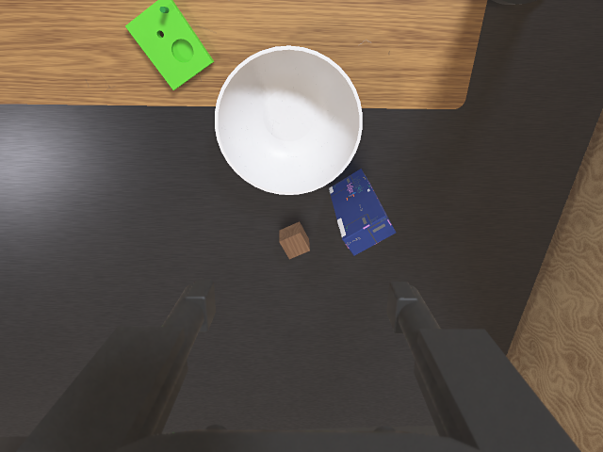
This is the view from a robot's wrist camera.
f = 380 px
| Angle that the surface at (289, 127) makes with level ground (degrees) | 0 |
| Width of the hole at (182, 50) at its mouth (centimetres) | 2.1 |
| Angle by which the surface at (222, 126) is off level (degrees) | 74 |
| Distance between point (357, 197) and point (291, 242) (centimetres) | 10.4 |
